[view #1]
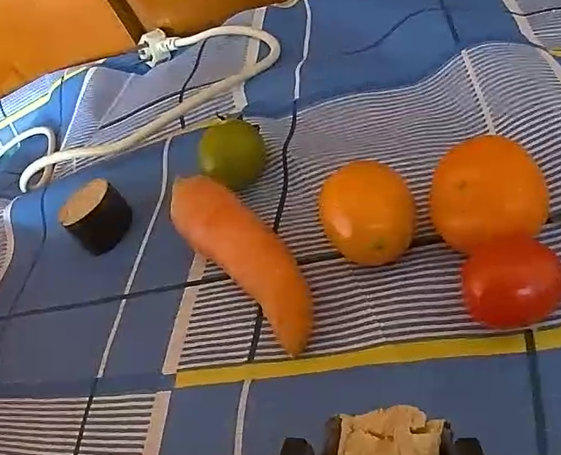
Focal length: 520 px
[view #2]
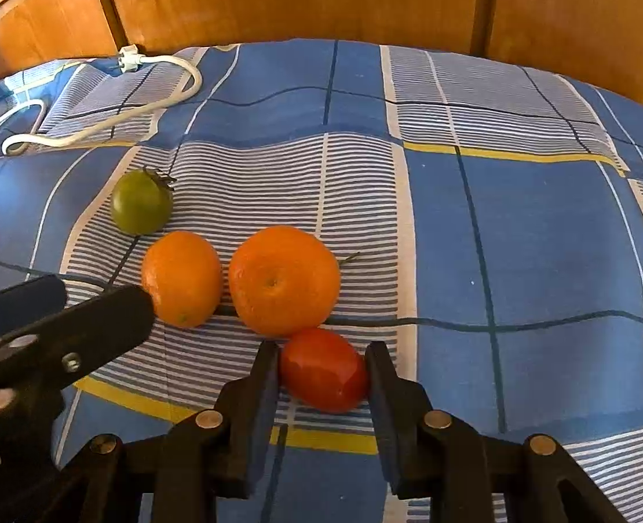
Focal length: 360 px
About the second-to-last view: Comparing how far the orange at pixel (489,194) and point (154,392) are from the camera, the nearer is the orange at pixel (489,194).
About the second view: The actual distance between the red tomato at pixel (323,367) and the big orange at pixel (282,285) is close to 2.9cm.
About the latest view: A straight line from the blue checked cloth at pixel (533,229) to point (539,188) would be 3.2cm long.
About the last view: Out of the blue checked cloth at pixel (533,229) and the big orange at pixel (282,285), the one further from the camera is the blue checked cloth.
